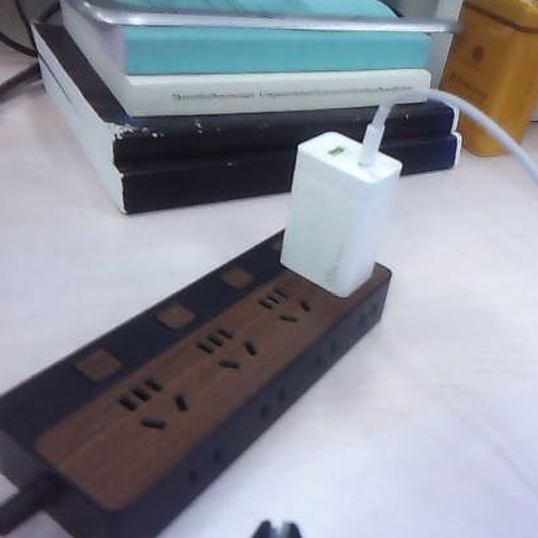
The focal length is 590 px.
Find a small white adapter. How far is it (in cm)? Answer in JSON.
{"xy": [341, 196], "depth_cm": 27.1}
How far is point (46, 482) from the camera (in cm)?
20.2
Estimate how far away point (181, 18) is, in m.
0.377
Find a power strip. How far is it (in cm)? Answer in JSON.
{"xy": [140, 416], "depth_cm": 21.9}
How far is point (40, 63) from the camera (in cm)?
48.3
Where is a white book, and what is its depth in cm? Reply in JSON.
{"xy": [239, 92], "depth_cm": 40.5}
